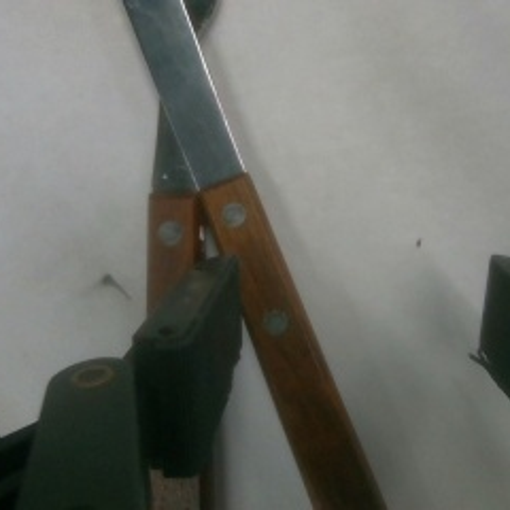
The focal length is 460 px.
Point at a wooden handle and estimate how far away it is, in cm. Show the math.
Pixel: (332, 462)
Edges: (259, 363), (316, 339)
Apparent size = √((316 - 259)² + (363 - 339)²) = 62 px
Actual size ≈ 1.5 cm
Distance = focal length × actual size / apparent size = 460 × 1.5 / 62 = 11.1 cm
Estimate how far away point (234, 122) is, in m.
0.13
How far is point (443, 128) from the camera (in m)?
0.13
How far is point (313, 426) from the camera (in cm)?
11.2
